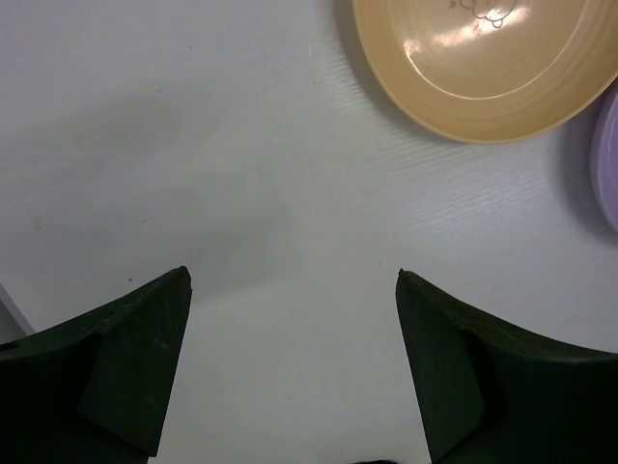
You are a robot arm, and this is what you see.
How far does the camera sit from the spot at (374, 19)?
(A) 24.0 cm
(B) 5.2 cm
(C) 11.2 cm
A
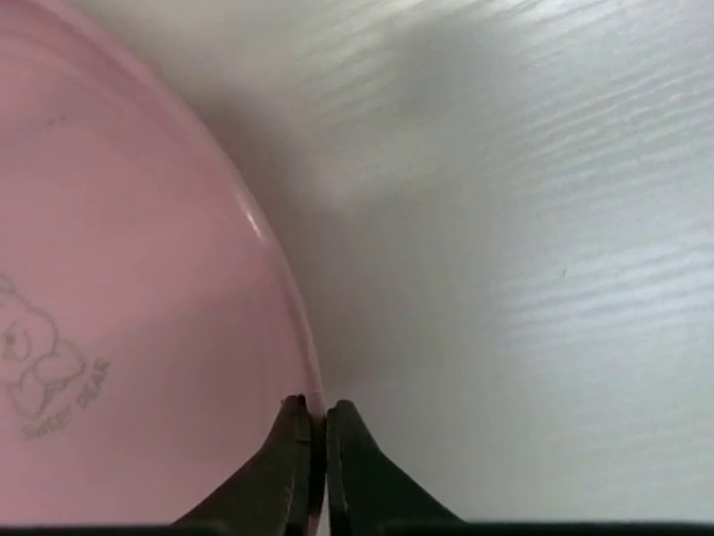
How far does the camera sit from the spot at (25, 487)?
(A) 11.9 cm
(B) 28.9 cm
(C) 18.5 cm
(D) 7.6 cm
C
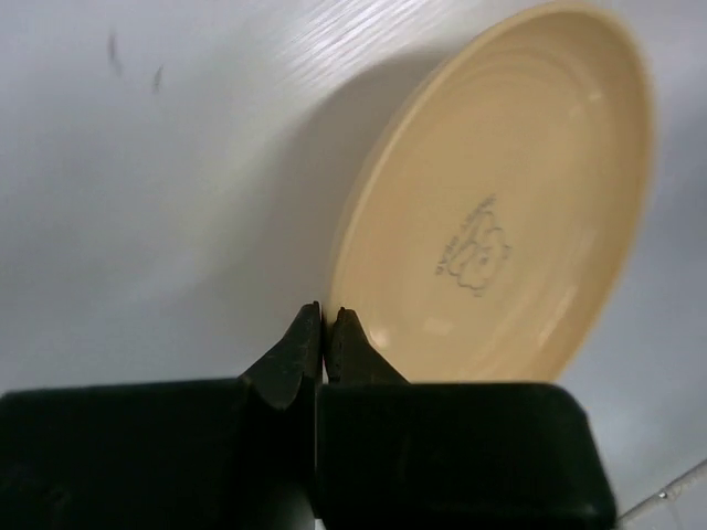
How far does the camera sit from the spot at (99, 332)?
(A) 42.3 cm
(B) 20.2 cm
B
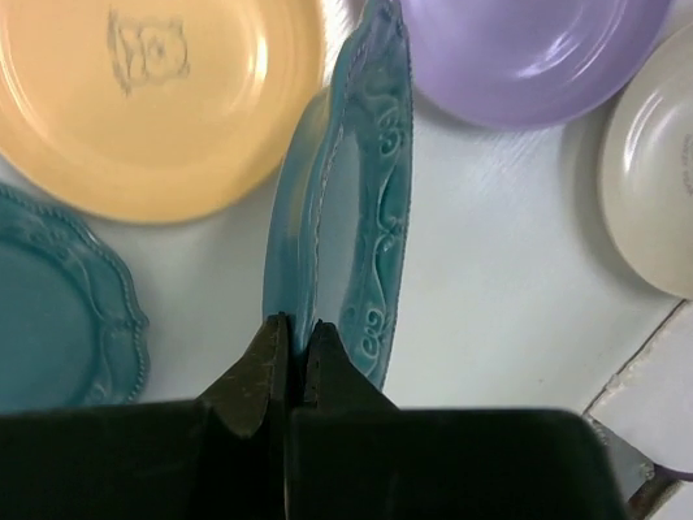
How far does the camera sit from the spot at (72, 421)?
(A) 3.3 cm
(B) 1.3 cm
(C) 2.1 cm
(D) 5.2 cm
A
